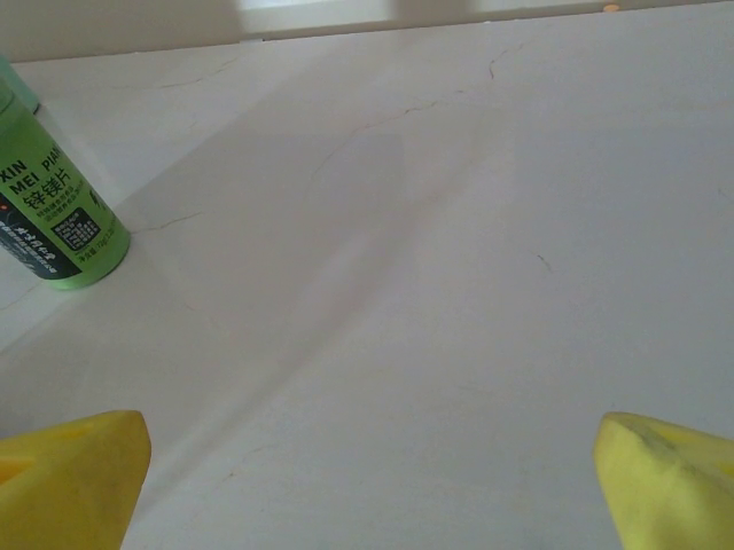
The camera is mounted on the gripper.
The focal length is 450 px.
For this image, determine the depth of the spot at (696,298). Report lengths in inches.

7.0

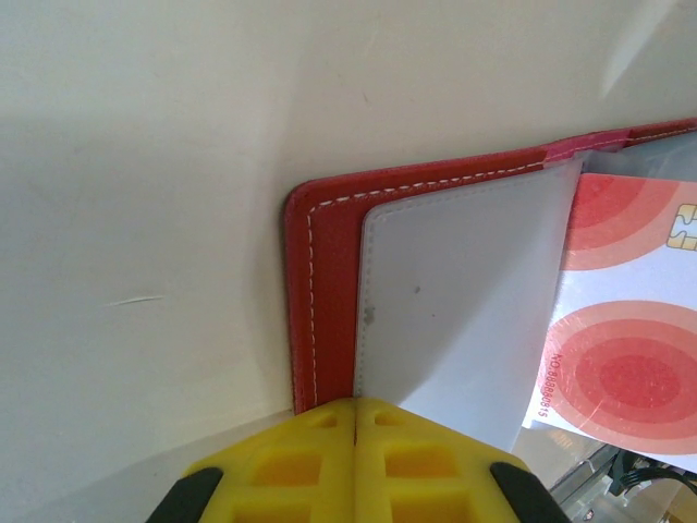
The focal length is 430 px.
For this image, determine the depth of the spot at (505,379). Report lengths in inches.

4.9

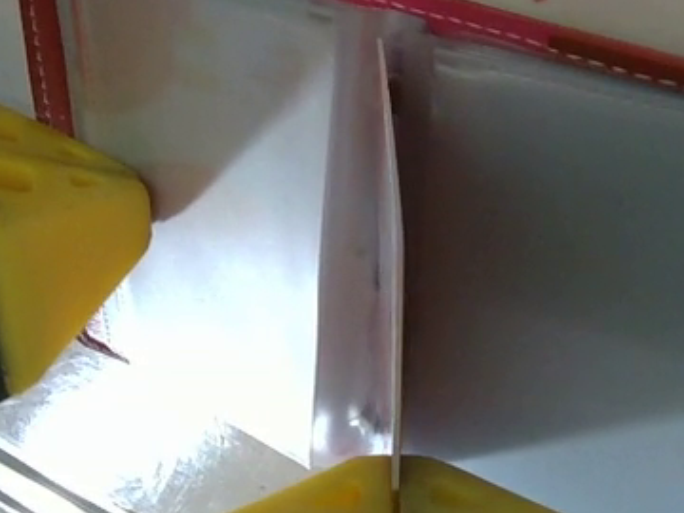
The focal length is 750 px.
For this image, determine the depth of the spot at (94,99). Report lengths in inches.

5.6

